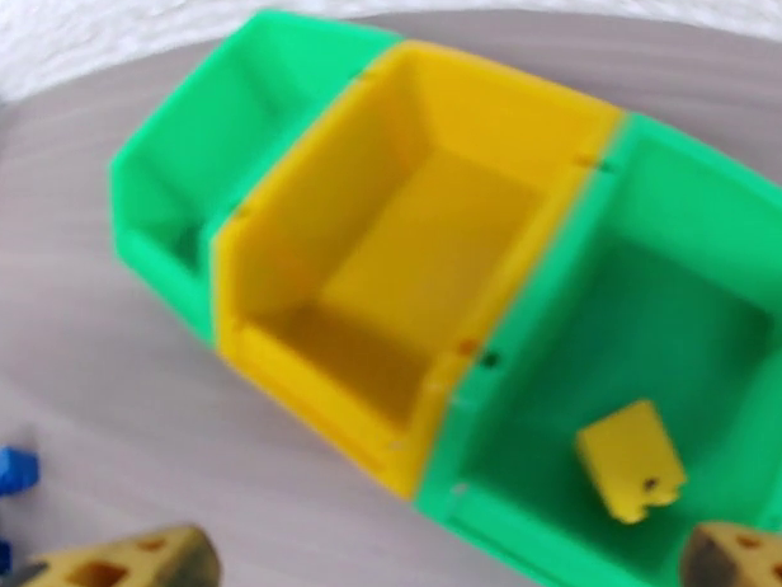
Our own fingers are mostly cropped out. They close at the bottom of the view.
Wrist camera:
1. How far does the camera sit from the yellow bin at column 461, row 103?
approximately 25.6cm
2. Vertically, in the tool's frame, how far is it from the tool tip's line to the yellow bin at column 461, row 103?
up by 5.8cm
